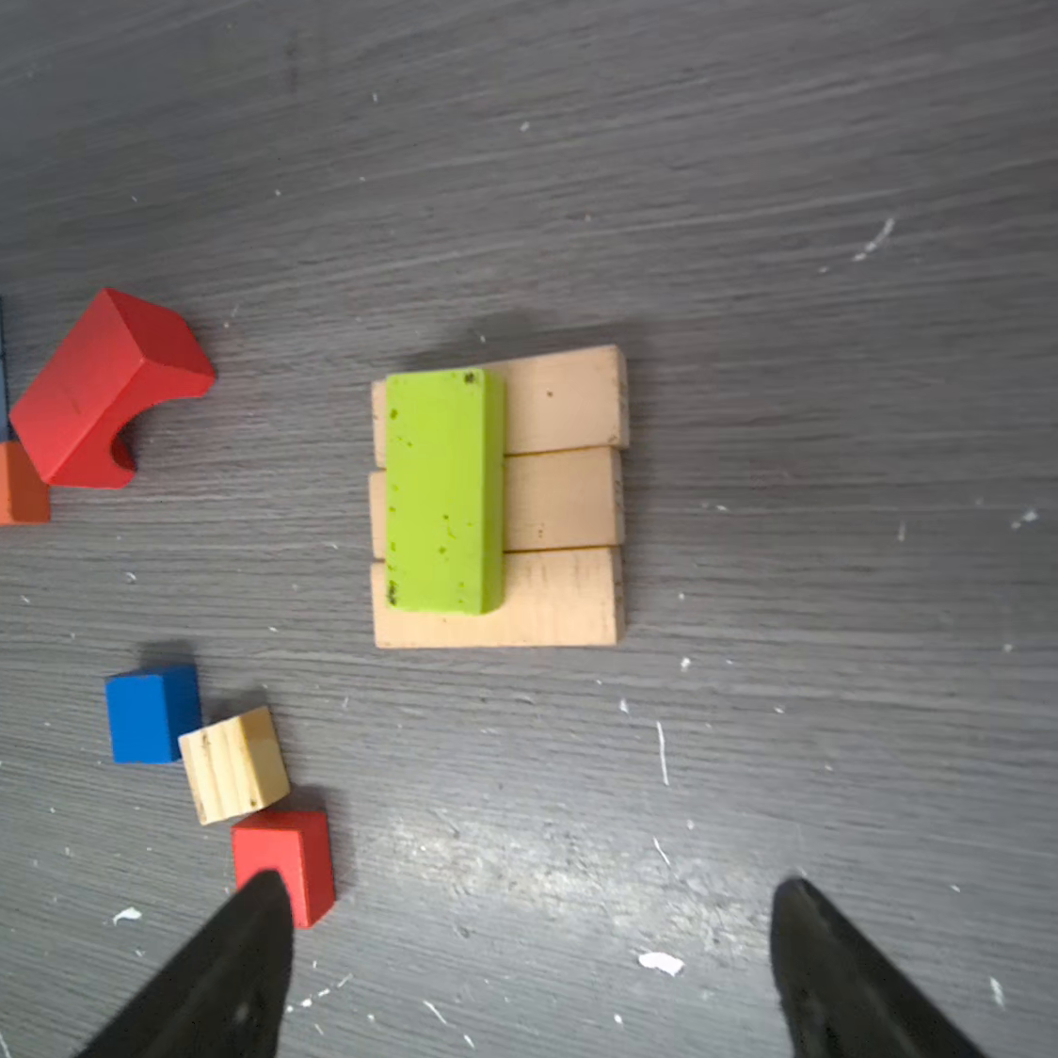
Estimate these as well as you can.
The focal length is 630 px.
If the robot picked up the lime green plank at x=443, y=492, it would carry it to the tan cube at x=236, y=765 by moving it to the left in the frame.
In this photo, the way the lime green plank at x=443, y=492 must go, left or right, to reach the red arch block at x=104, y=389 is left.
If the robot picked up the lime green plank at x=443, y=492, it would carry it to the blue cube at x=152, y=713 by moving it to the left in the frame.
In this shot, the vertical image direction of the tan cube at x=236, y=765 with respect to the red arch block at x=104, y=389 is down.
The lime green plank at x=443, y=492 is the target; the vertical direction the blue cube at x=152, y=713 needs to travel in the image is up.
